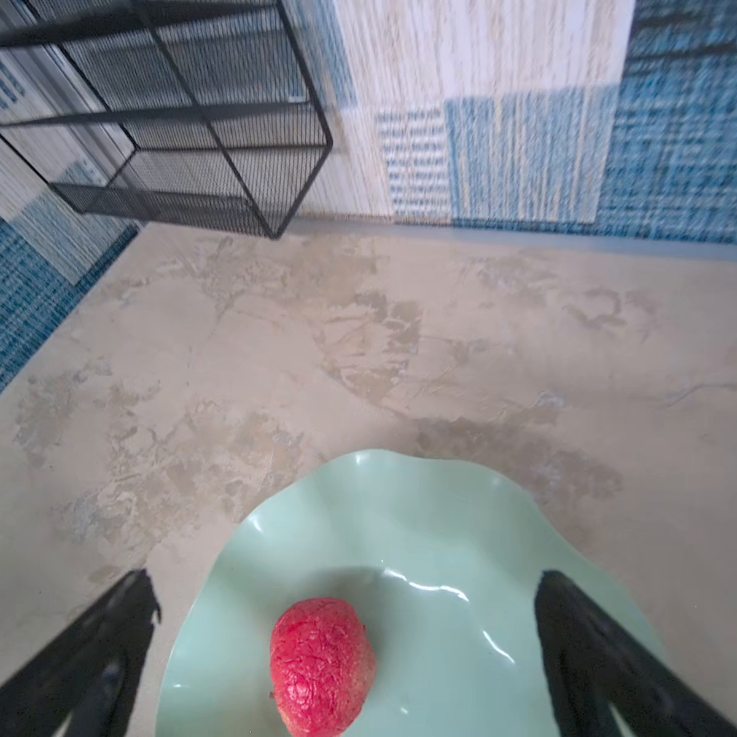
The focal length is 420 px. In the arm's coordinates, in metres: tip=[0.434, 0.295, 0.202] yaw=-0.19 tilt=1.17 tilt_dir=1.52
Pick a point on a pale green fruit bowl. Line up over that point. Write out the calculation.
Pale green fruit bowl: pixel (418, 538)
Going straight down, the gripper lands at: (439, 670)
Error right in the picture ≈ -0.001 m
Error up in the picture ≈ 0.059 m
Picture right, in the arm's axes = (cos(yaw), sin(yaw)) = (cos(-0.19), sin(-0.19)) = (0.982, -0.189)
Picture up, in the arm's axes = (-sin(yaw), cos(yaw)) = (0.189, 0.982)
Move = error right × picture right + error up × picture up = -0.001 × (0.982, -0.189) + 0.059 × (0.189, 0.982) = (0.010, 0.058) m
New position = tip + move = (0.434, 0.295) + (0.010, 0.058) = (0.444, 0.353) m
Distance to move = √(0.010² + 0.058²) = 0.059 m
Lined up before moving (within 0.02 m)? 0.059 ≥ 0.02, so no
